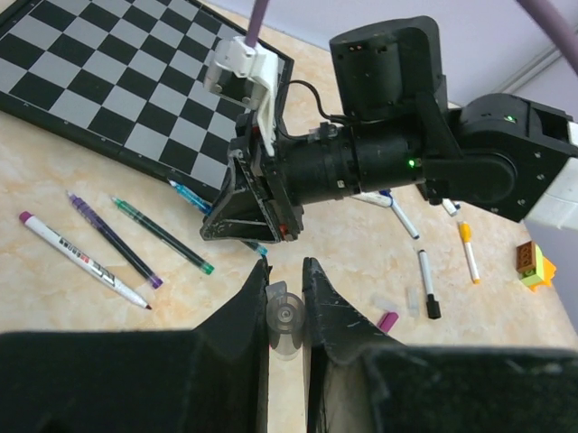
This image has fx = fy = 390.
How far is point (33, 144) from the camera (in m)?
0.365
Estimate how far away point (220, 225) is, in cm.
35.9
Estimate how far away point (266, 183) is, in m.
0.305
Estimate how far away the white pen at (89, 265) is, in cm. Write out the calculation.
Real size ~ 13.3 cm
Edges: (20, 213), (147, 309)
Size in the image = sqrt((147 - 20)**2 + (309 - 213)**2) = 159 px
Distance from the camera = focal length * real size / size in the image = 390 * 13.3 / 159 = 32.6 cm
